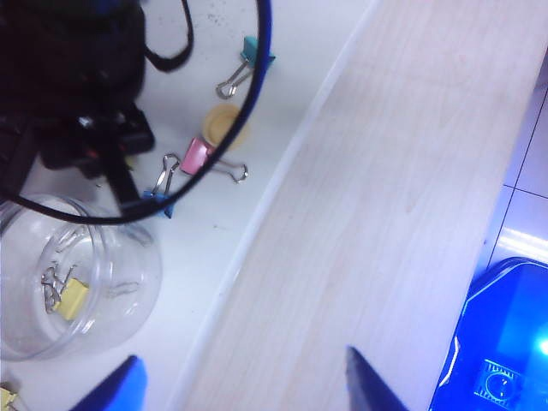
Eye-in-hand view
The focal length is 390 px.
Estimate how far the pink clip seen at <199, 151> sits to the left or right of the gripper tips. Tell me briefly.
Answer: That's 0.05 m to the left.
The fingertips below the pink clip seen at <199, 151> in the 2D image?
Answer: Yes.
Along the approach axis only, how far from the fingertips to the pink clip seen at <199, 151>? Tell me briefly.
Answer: Approximately 0.20 m.
